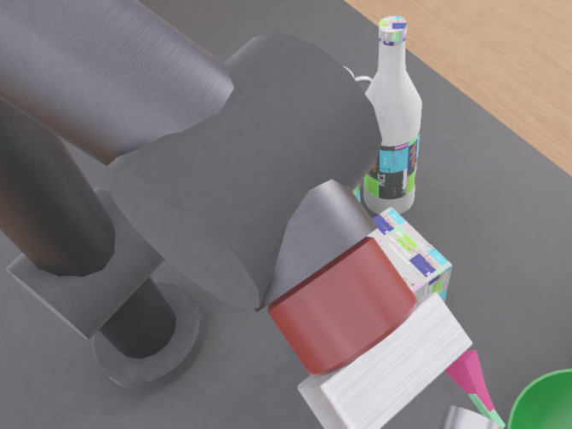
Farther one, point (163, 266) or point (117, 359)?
point (163, 266)
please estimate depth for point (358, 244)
283 mm
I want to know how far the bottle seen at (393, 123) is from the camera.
648 mm
